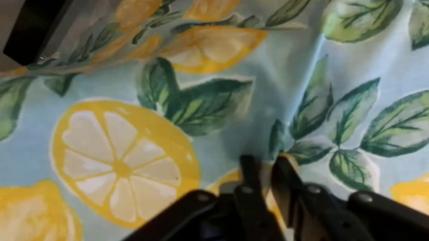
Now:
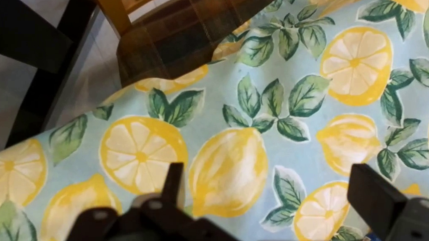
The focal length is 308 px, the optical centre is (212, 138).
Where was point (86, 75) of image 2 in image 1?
out of view
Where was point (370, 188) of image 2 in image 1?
on the gripper
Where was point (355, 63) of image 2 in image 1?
out of view
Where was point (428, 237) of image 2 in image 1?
on the gripper
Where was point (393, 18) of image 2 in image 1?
out of view
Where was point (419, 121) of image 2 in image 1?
out of view
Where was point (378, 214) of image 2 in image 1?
on the gripper
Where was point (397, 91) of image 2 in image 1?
out of view
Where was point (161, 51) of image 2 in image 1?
out of view
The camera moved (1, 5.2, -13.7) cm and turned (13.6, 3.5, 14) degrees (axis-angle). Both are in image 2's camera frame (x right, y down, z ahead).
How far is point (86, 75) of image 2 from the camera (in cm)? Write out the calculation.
Same point in image 1: out of view, so can't triangulate
Estimated depth ≈ 111.4 cm
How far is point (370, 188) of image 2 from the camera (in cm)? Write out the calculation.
Same point in image 1: it moves with the camera, so can't triangulate
Estimated depth ≈ 13.9 cm
